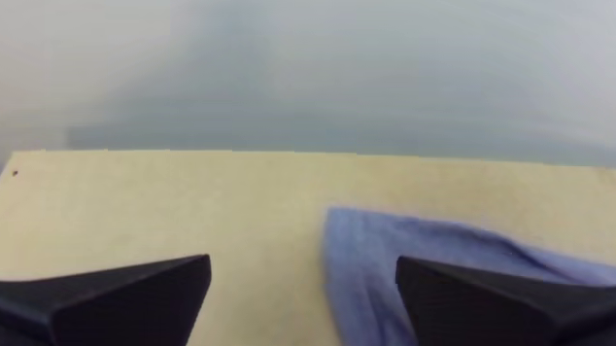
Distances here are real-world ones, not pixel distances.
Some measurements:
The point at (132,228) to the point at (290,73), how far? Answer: approx. 216 mm
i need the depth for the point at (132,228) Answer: approx. 191 mm
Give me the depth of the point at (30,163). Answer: approx. 224 mm
